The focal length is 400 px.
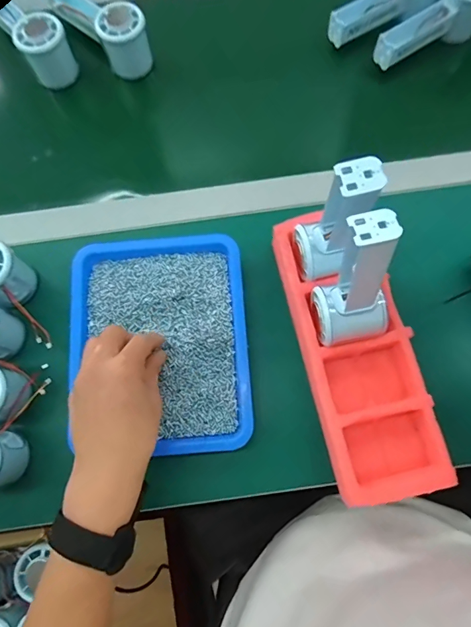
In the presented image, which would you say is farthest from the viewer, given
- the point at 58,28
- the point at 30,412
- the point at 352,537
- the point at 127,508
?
the point at 58,28

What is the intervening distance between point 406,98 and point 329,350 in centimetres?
46.2

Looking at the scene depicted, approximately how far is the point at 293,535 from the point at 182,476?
0.13 m

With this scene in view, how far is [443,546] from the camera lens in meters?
0.35

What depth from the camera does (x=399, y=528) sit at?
1.278 feet

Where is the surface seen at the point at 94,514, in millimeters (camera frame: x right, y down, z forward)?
(-103, 147, 288)

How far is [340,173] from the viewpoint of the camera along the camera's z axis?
0.28 meters

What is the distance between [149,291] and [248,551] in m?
0.38

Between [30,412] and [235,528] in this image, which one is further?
[235,528]

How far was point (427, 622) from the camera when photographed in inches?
8.67

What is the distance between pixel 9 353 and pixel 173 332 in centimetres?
16.8

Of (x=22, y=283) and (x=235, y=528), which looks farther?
(x=235, y=528)

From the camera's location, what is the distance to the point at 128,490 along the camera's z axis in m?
0.30

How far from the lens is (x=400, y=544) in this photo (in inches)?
14.49

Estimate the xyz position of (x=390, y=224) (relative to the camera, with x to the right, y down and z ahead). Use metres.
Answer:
(0.105, -0.060, 0.274)

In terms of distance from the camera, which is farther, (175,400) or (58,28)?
(58,28)

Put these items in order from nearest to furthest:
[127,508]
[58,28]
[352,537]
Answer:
[127,508] → [352,537] → [58,28]

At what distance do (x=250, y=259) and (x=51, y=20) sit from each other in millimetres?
369

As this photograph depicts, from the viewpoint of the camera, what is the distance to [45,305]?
1.499 feet

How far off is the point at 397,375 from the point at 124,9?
515 millimetres

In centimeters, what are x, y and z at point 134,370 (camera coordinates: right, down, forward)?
(-8.2, 4.7, 32.9)

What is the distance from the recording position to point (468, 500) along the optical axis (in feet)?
1.56

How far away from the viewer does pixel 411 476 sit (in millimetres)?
346
